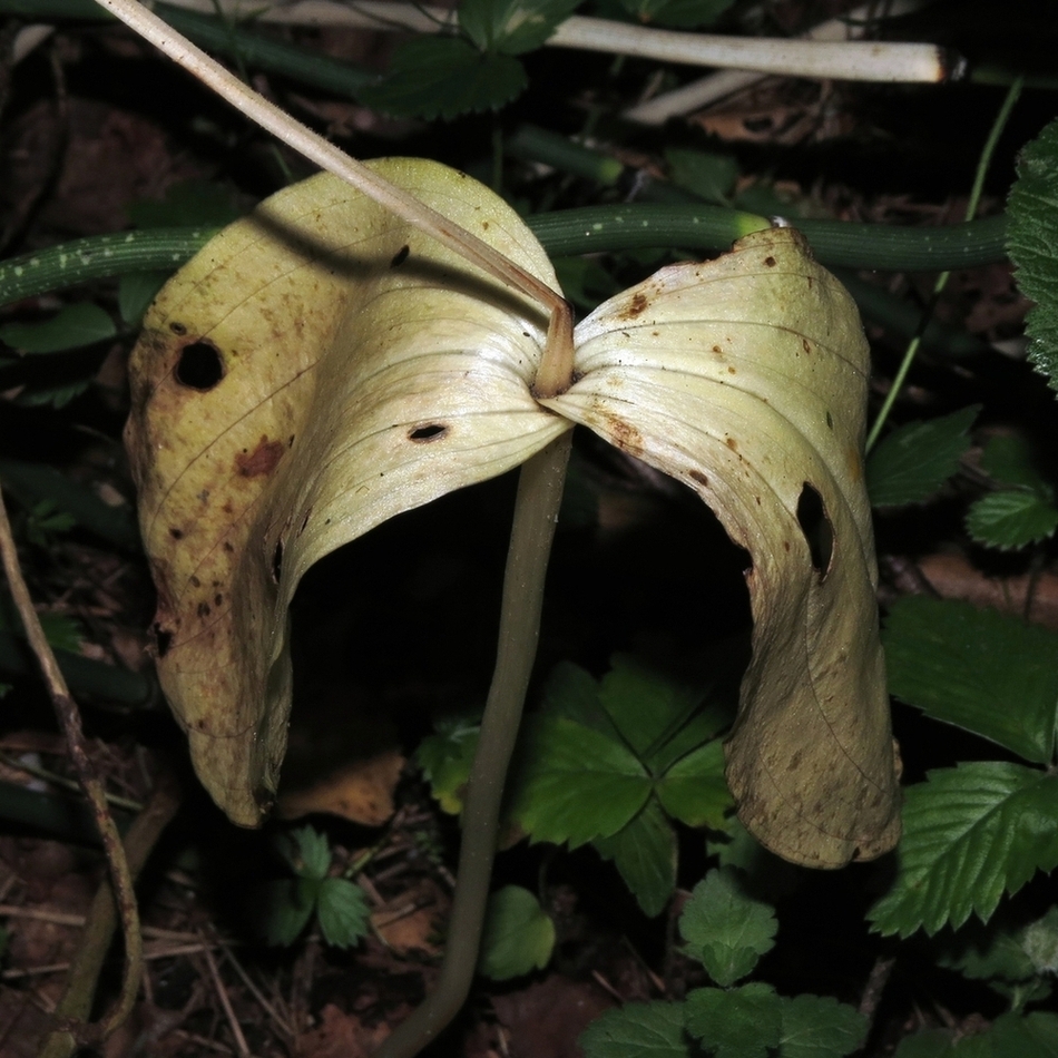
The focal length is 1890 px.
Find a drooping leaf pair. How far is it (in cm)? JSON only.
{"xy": [444, 404], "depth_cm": 24.5}
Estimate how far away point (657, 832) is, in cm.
34.0
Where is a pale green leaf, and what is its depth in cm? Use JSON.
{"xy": [313, 427], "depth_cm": 26.2}
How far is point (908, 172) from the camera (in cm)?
47.3
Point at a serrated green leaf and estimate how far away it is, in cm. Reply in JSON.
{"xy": [444, 79], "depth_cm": 38.2}
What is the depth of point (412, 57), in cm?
39.0
